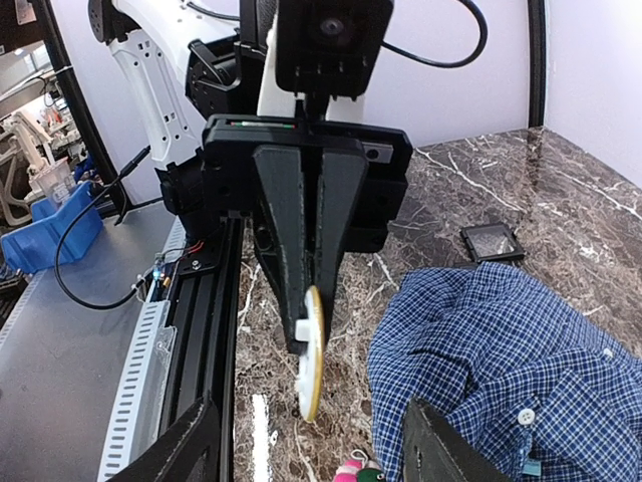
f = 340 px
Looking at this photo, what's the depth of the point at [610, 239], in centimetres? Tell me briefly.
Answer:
The range from the camera to the point at [610, 239] is 35.3 centimetres.
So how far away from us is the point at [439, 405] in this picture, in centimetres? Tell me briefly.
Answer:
From where the picture was taken, the point at [439, 405] is about 20.3 centimetres away.
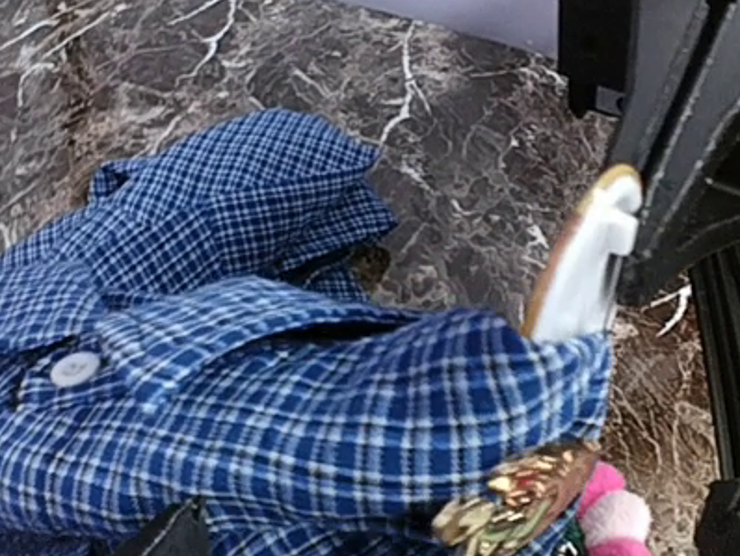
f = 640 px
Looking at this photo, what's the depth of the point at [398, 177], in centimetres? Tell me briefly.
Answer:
The range from the camera to the point at [398, 177] is 41.0 centimetres.
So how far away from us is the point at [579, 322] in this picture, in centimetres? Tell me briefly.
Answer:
From where the picture was taken, the point at [579, 322] is about 9.6 centimetres away.
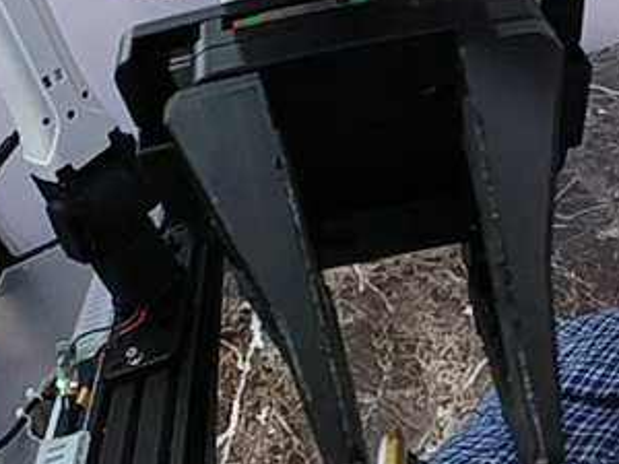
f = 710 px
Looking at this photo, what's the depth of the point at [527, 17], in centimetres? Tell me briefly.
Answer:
The range from the camera to the point at [527, 17] is 13.2 centimetres.
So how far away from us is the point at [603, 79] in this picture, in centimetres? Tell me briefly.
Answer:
From where the picture was taken, the point at [603, 79] is about 60.7 centimetres away.
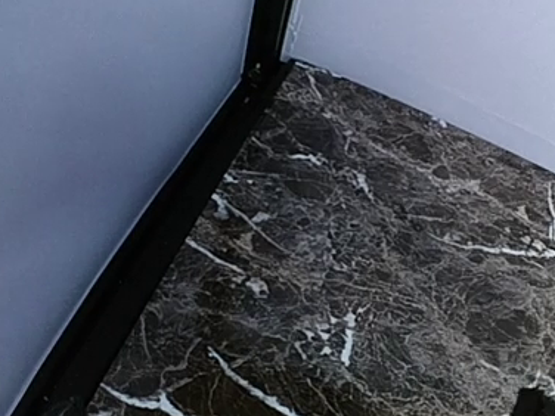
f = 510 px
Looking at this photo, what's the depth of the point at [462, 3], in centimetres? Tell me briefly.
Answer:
The range from the camera to the point at [462, 3] is 39.1 centimetres.
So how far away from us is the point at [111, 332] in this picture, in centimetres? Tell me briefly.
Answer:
From where the picture was taken, the point at [111, 332] is about 31.2 centimetres away.
